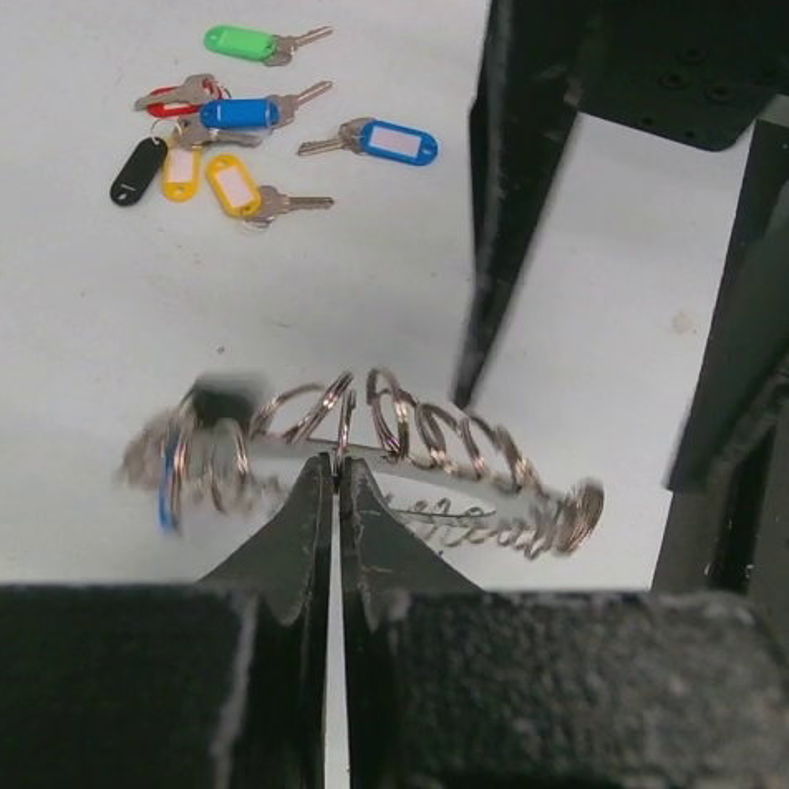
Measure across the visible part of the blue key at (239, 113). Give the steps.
Physical size ≈ 4.9 cm
Edges: (199, 113), (279, 113)
Apparent size = 279 − 199 = 80 px
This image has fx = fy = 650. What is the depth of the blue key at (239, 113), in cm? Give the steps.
Distance from the camera = focal length × physical size ÷ apparent size = 650 × 4.9 ÷ 80 = 39.8 cm
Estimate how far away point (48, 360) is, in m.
0.350
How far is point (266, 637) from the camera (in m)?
0.042
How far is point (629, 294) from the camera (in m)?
0.367
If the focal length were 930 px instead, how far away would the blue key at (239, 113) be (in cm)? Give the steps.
Distance from the camera = focal length × physical size ÷ apparent size = 930 × 4.9 ÷ 80 = 57.0 cm
